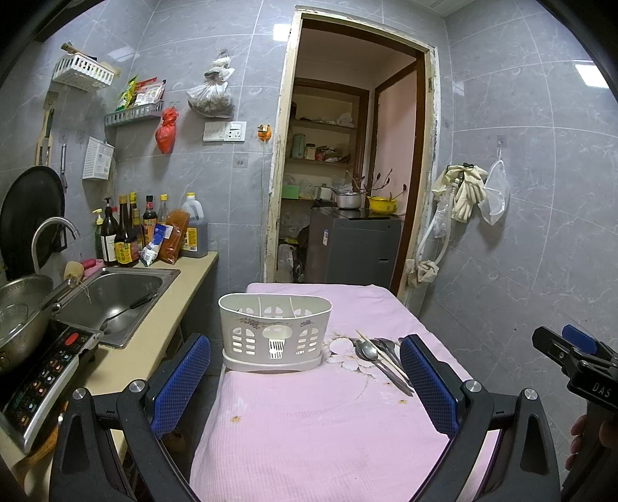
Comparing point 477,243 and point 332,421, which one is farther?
point 477,243

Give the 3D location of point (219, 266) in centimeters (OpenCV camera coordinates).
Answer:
(-37.5, -1.0, 99.9)

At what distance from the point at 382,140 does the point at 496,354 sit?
1790mm

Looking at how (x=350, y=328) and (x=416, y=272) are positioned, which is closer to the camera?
(x=350, y=328)

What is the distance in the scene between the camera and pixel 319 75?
170.4 cm

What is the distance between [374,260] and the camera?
153.5cm

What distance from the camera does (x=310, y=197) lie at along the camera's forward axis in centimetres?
217.3

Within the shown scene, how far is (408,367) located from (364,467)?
253 mm

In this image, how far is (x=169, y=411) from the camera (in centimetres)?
6.5

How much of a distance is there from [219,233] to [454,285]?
3.587 feet

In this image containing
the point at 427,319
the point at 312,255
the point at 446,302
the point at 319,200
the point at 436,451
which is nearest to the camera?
the point at 436,451

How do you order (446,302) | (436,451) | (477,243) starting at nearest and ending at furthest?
1. (436,451)
2. (477,243)
3. (446,302)

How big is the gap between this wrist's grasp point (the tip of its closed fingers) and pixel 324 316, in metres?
0.260

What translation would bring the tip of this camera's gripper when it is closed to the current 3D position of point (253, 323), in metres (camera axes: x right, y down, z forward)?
(-0.079, 0.049, 0.221)

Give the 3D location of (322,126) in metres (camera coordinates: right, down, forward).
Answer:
(0.165, -1.384, 2.008)

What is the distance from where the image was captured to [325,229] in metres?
1.523

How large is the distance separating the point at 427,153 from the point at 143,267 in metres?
1.350

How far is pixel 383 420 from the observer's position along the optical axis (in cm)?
30.4

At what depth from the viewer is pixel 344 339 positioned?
503mm

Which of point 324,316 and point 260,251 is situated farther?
point 260,251

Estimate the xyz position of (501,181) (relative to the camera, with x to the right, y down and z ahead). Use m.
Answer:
(0.726, -0.325, 0.610)

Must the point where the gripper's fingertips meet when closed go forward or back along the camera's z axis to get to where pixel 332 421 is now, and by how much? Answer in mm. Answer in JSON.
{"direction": "forward", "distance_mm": 175}

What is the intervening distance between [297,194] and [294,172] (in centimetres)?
27.8

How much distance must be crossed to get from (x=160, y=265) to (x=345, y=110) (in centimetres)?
221.7

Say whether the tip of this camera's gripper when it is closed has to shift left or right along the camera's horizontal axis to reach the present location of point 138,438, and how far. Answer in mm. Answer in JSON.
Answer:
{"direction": "left", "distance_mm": 47}

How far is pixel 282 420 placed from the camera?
0.302m

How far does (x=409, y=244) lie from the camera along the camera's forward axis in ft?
3.766
